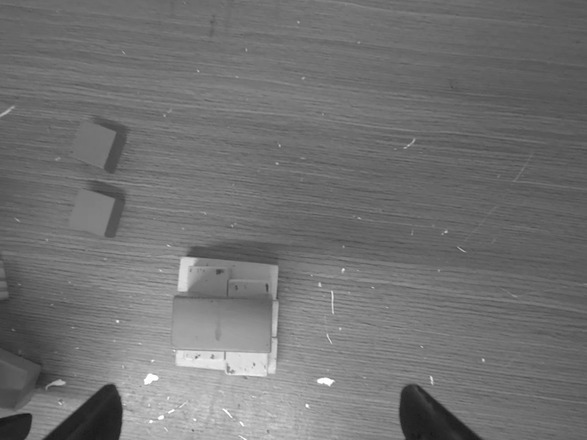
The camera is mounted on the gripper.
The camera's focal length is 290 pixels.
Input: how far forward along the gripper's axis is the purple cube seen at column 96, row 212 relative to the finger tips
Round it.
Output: Around 6 inches forward.
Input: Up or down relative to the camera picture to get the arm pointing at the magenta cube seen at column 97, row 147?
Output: Up, as the camera sees it.
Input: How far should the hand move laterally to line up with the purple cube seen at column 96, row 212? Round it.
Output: For the purple cube seen at column 96, row 212: 5 inches left.
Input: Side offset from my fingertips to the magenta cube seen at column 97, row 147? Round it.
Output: Looks like 5 inches left.
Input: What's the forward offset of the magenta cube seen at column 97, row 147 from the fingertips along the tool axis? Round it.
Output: The magenta cube seen at column 97, row 147: 7 inches.
